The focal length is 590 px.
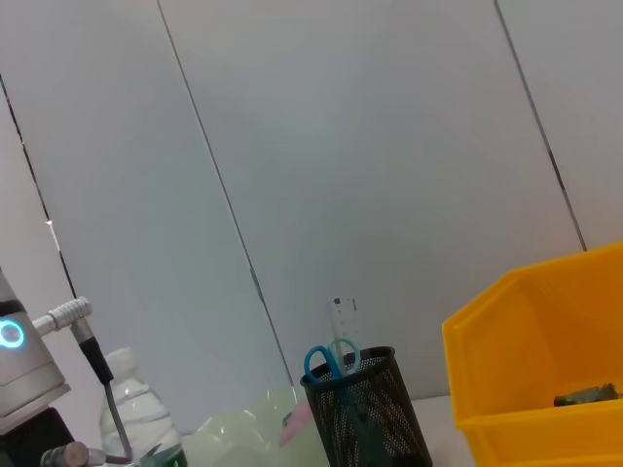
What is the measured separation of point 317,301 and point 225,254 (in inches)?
6.16

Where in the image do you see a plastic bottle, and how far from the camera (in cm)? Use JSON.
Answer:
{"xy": [137, 409], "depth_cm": 48.8}

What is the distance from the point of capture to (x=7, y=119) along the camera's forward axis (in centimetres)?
101.3

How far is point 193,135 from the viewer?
80.6cm

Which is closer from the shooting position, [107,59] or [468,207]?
[468,207]

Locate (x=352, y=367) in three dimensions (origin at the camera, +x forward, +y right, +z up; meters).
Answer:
(0.509, 0.030, -0.114)

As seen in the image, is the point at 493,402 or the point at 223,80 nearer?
the point at 493,402

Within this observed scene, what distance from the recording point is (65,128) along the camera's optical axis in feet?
3.122

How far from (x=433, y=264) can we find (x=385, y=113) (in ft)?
0.571

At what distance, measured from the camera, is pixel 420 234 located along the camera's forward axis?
2.136 ft

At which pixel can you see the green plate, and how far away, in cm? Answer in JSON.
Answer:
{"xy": [252, 428], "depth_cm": 69.3}

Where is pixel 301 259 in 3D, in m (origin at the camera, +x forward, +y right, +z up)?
(0.743, -0.021, -0.031)

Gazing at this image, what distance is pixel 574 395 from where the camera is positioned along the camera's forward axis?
0.459m

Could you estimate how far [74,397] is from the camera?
96.8 cm

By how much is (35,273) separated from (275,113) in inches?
20.63

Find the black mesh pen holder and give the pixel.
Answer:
[366,413]

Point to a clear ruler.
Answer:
(343, 315)

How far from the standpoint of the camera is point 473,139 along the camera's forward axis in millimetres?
602

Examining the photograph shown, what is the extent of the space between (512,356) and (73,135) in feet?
2.491

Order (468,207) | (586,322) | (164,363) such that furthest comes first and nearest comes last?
(164,363), (468,207), (586,322)

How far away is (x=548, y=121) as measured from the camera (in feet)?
1.848
